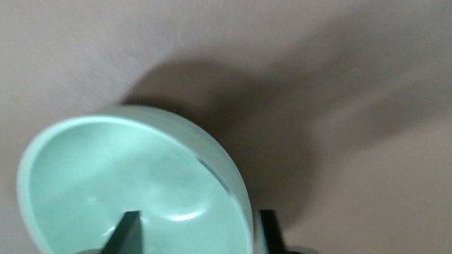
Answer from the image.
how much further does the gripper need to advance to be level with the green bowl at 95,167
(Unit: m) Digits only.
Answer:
0.051
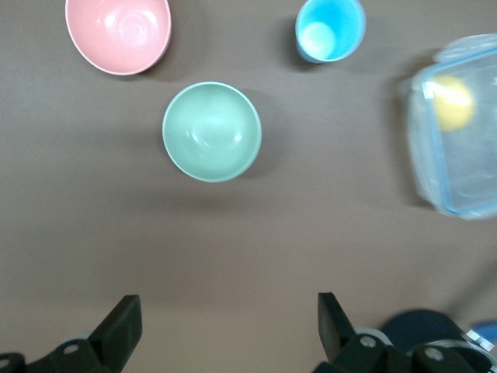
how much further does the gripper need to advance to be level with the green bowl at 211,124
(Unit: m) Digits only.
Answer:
0.306
